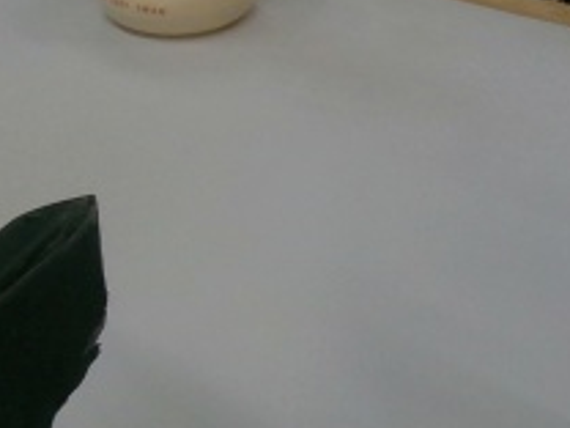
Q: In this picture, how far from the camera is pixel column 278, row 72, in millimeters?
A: 337 millimeters
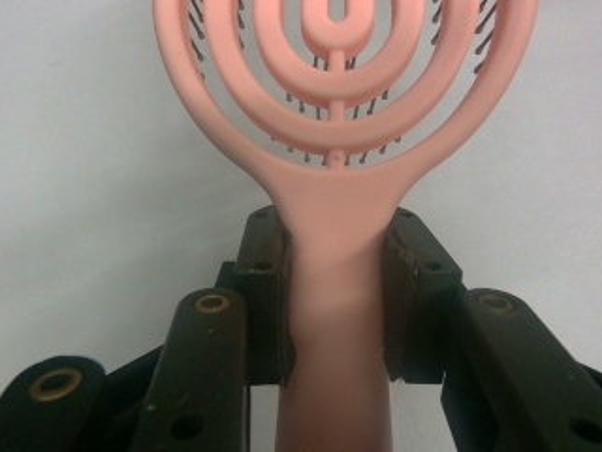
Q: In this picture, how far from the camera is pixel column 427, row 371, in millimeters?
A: 68 millimeters
